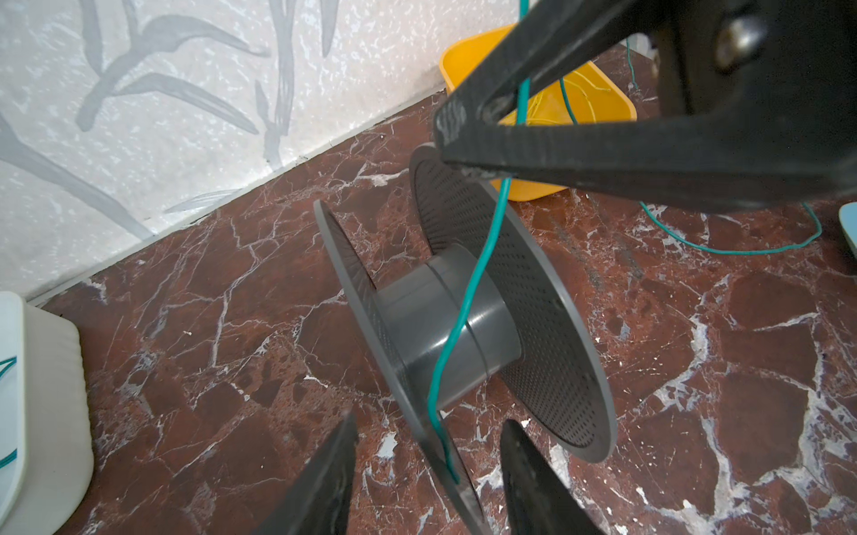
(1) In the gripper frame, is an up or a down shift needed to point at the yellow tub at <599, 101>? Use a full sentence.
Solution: For pointing at the yellow tub at <599, 101>, the required vertical shift in the tool frame is up.
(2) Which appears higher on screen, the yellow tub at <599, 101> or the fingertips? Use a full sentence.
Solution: The yellow tub at <599, 101> is higher in the photo.
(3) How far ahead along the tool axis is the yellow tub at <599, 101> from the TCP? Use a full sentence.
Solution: The yellow tub at <599, 101> lies ahead of the gripper tips, along the gripper axis, by 32.5 cm.
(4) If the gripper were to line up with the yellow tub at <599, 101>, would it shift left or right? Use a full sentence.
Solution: For alignment with the yellow tub at <599, 101>, the direction of travel is right.
